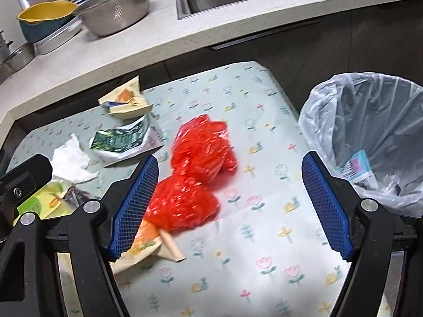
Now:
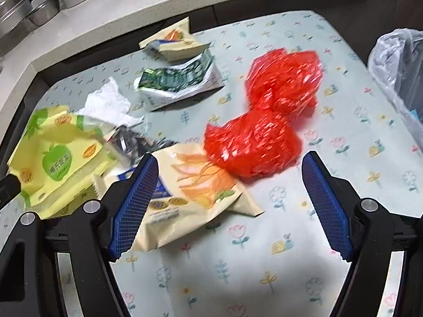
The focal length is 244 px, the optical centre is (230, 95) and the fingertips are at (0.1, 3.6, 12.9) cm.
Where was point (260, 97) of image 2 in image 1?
[179, 163]
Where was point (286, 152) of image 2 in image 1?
[199, 211]
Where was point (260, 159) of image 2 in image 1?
[176, 217]
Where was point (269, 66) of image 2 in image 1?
[187, 136]
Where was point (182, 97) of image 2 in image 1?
[126, 157]
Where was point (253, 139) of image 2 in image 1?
[169, 201]
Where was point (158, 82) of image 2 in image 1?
[108, 143]
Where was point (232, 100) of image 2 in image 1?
[168, 159]
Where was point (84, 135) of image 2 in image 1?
[49, 190]
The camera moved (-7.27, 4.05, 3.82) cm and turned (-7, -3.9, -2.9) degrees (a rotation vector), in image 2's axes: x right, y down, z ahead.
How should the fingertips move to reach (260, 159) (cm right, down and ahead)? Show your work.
In image 1: (176, 217)
Lens distortion: too large to triangulate
Depth ≈ 20.7 cm
Right of the camera ≈ 2.7 cm
Down from the camera ≈ 5.5 cm
From the fingertips = (right, down, depth) - fingertips = (2.7, 5.5, 20.7) - (0.1, 3.6, 12.9) = (2.6, 1.9, 7.8) cm
Is that point where the fingertips would close? no
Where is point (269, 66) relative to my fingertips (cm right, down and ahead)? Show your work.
In image 1: (187, 136)
Lens distortion: small
With the camera's turn undone = (187, 136) rotated by (7, 3.9, 2.9) degrees = (203, 104)
Shift in x = 203 - 269 = -66 px
Pixels from centre = 203 - 230 = -27 px
Depth = (focal length × move right - pixels from centre × move ahead) / shift = (244 × (-7.27) - (-27) × 3.82) / (-66) = (-1773.88 - (-103.14)) / (-66) = -1670.74 / (-66) = 25.3 cm
Right of the camera ≈ 4.2 cm
Down from the camera ≈ -3.1 cm
From the fingertips = (right, down, depth) - fingertips = (4.2, -3.1, 25.3) - (0.1, 3.6, 12.9) = (4.1, -6.7, 12.4) cm
Is that point where the fingertips would close? no
